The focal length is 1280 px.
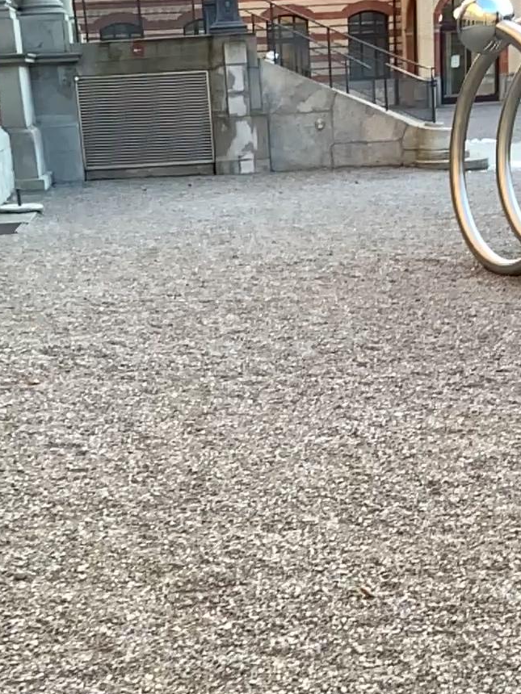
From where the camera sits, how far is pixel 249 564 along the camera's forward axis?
14.4ft

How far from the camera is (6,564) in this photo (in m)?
4.50

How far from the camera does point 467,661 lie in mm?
3567

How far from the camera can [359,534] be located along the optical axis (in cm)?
462
